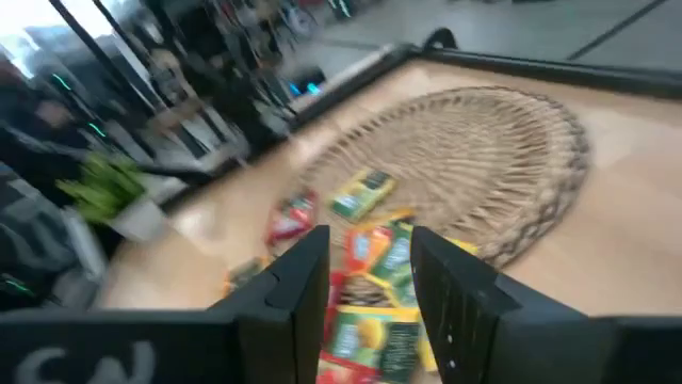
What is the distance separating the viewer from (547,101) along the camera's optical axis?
390mm

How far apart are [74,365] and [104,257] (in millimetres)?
752

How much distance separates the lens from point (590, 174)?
0.294m

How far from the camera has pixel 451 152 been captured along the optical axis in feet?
1.333

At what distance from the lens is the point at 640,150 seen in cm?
28.8

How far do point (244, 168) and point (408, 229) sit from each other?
0.455 meters

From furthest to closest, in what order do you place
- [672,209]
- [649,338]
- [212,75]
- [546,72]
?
[212,75] > [546,72] > [672,209] > [649,338]

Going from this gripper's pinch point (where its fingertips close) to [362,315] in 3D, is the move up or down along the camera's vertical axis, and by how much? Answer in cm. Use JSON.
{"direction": "down", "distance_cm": 8.5}

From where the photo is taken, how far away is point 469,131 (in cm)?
42.0

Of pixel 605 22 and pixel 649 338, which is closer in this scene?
pixel 649 338

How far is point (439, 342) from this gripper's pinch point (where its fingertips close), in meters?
0.034

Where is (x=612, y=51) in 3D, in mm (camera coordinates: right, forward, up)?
(1708, 2143, 874)

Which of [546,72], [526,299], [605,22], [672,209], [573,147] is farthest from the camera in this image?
[605,22]

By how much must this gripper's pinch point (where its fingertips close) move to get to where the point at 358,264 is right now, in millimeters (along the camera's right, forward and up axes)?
(8, 228, -52)

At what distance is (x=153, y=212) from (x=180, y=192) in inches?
3.10

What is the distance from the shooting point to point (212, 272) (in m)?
0.451

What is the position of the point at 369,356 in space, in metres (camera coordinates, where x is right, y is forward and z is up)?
(0.022, 0.258, -0.123)

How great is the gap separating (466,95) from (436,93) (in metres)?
0.061

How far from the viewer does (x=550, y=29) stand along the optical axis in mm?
2646

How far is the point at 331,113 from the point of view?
0.715m

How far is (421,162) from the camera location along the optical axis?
0.416m

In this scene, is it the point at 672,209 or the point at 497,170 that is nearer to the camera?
the point at 672,209

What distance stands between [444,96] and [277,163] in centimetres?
30.9

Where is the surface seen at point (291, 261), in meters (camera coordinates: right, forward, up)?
(-0.011, 0.081, -0.016)

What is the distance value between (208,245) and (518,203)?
16.31 inches

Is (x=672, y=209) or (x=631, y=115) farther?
(x=631, y=115)

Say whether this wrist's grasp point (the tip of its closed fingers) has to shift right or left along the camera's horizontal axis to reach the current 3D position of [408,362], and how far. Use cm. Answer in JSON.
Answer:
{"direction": "right", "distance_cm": 3.8}
